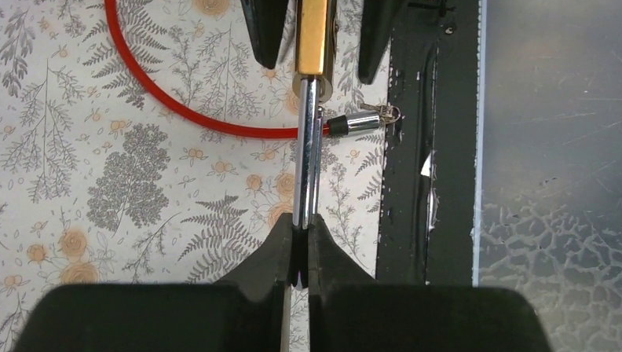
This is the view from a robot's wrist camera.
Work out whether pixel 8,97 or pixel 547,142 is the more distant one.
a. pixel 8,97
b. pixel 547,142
b

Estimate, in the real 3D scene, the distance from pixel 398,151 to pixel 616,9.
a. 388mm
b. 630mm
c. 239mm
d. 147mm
a

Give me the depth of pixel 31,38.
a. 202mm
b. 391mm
b

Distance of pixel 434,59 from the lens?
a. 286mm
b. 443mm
b

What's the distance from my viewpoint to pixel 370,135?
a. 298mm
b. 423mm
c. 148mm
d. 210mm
b

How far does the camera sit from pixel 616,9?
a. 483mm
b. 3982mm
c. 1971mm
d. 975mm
a

